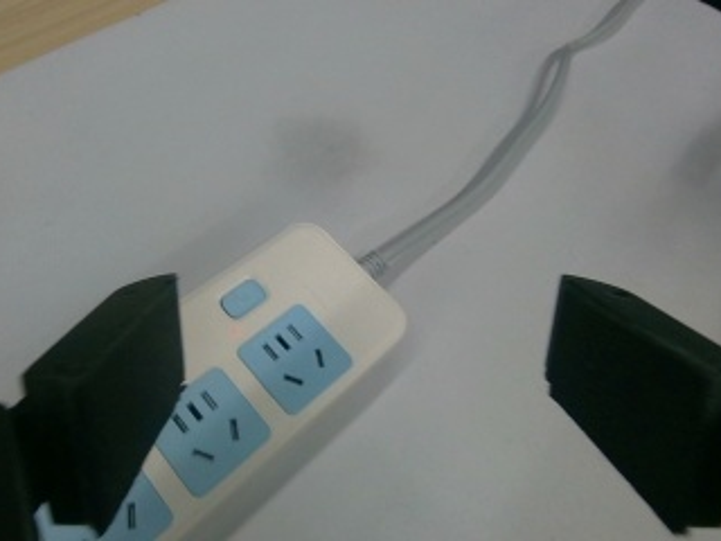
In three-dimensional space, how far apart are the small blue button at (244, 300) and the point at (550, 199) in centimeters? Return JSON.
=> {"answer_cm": 19.9}
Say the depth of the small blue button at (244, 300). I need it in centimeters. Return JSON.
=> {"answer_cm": 20.1}
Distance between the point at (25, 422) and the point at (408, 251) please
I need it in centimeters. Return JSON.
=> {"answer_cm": 21.7}
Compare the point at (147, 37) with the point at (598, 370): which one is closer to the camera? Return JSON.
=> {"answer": "point at (598, 370)"}
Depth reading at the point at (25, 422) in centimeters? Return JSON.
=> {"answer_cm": 6.2}
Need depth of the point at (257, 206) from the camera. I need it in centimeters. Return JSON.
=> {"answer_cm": 25.9}
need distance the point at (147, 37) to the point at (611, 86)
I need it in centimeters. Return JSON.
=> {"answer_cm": 32.4}
